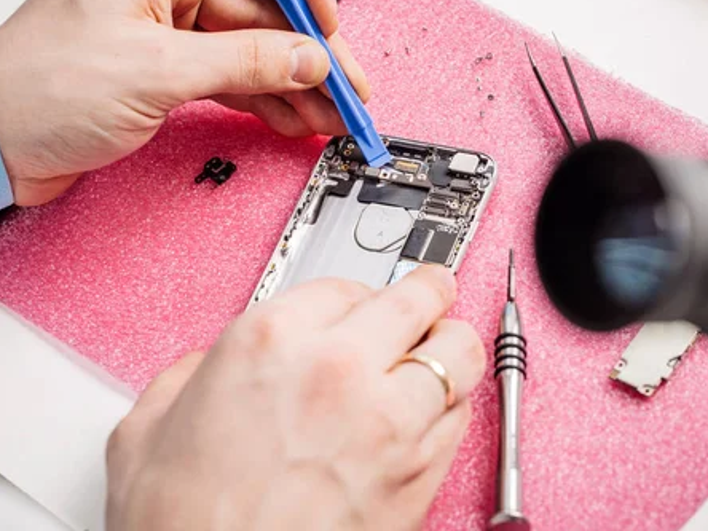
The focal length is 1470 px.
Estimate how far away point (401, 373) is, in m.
0.42
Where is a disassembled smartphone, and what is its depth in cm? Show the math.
Pixel: (381, 214)
Edge pixels: (254, 294), (496, 169)
Apparent span = √((496 − 254)² + (294 − 169)²) = 272 px
True span ≈ 9.3 cm
Distance = focal length × true span ÷ apparent span = 1470 × 9.3 ÷ 272 = 50.3 cm
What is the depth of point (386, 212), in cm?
50.3
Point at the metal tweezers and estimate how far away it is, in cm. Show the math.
Pixel: (555, 104)
Edge pixels: (527, 42), (592, 141)
Apparent span = √((592 − 527)² + (141 − 42)²) = 118 px
True span ≈ 4.2 cm
Distance = focal length × true span ÷ apparent span = 1470 × 4.2 ÷ 118 = 52.3 cm
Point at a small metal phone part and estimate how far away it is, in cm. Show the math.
Pixel: (654, 354)
Edge pixels: (624, 383), (691, 324)
Apparent span = √((691 − 624)² + (383 − 324)²) = 89 px
True span ≈ 2.9 cm
Distance = focal length × true span ÷ apparent span = 1470 × 2.9 ÷ 89 = 47.9 cm
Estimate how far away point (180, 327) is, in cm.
49.7
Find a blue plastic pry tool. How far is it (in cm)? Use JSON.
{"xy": [310, 27], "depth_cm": 51.9}
